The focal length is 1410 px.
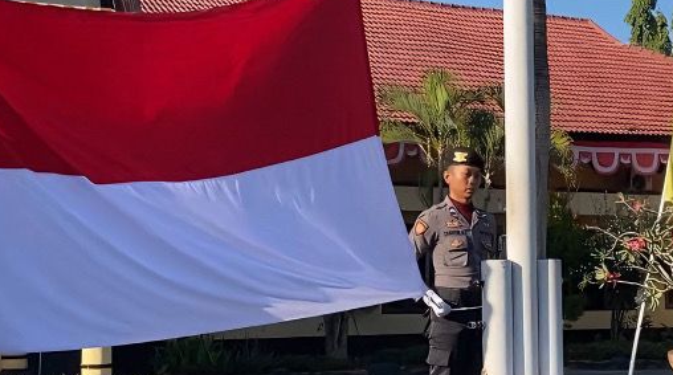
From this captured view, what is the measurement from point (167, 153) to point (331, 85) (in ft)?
3.24

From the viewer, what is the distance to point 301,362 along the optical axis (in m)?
25.0

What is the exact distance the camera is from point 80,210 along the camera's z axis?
558 cm

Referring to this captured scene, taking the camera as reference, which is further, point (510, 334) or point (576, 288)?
point (576, 288)

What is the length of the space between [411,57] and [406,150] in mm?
4241

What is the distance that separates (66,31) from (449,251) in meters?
2.63

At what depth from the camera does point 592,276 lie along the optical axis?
26092 millimetres

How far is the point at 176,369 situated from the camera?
23966 millimetres

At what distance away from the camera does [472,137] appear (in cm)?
2376

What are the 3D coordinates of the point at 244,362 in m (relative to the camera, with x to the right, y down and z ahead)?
(-1.58, 3.02, 24.44)

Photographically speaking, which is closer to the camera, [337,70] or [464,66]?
[337,70]

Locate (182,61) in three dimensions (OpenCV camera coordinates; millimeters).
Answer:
(-658, -539, 6112)

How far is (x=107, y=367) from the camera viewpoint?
2009 cm

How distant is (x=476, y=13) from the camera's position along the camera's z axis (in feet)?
110

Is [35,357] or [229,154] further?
[35,357]

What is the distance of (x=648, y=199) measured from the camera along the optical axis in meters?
27.1

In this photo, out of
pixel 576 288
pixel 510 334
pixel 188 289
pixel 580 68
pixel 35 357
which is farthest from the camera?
pixel 580 68

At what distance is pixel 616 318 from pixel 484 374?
23197 mm

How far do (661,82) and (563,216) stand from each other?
25.4 ft

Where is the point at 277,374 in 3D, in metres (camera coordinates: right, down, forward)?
(-1.01, 3.24, 24.51)

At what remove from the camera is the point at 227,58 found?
20.4ft

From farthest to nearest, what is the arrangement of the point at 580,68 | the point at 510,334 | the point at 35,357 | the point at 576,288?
the point at 580,68
the point at 576,288
the point at 35,357
the point at 510,334

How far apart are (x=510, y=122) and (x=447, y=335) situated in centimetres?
127
